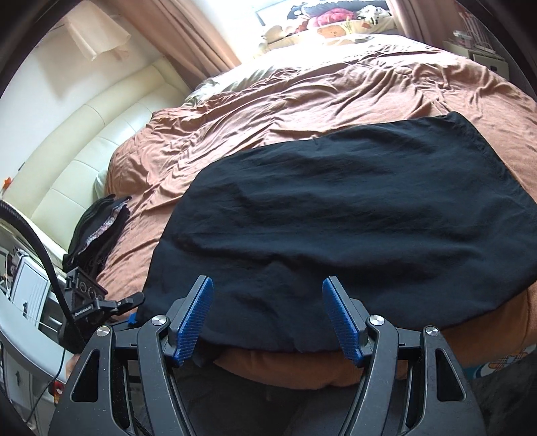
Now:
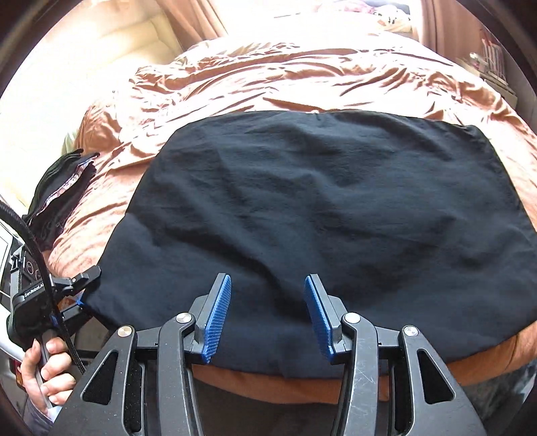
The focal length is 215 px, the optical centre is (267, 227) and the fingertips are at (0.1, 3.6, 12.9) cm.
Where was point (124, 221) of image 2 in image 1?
[162, 248]
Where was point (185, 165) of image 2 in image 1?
[211, 198]
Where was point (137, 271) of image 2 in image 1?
[180, 287]
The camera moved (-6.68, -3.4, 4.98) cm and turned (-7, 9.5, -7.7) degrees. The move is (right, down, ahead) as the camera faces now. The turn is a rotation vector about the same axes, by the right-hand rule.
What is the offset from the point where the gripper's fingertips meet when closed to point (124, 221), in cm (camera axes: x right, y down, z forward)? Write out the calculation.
In image 1: (162, 248)
Lens distortion: too large to triangulate
Estimated depth ≈ 24.6 cm
Right of the camera ≈ -19.6 cm
Down from the camera ≈ -0.7 cm
Offset = (right, down, depth) − fingertips = (-19.6, -0.7, 24.6) − (0.1, 3.6, 12.9) = (-19.7, -4.3, 11.7) cm
Between the fingers? no
